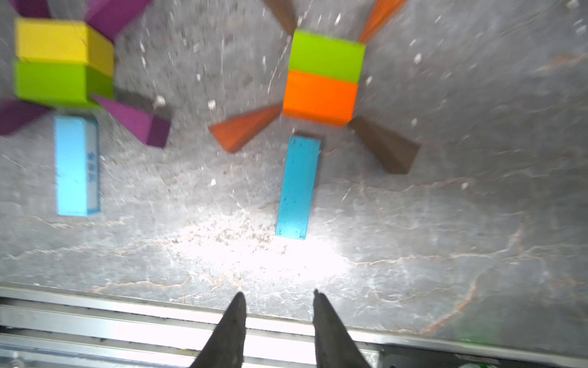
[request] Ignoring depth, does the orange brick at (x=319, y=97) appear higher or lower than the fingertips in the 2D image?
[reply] The orange brick at (x=319, y=97) is higher in the 2D image.
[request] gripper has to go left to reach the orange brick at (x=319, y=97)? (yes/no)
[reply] No
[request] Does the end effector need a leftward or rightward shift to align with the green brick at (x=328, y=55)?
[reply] Right.
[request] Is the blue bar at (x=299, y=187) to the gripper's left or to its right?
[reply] Right, judging by the image.
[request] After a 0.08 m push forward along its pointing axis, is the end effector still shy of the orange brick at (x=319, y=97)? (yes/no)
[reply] Yes
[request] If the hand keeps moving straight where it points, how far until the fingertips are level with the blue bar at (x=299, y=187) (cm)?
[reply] 10.9 cm from the fingertips.
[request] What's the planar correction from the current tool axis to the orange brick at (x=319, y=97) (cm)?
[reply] Move 2.8 cm to the right and 7.2 cm up.
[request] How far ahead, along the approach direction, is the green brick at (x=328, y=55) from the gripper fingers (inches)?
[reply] Approx. 5.3 in.
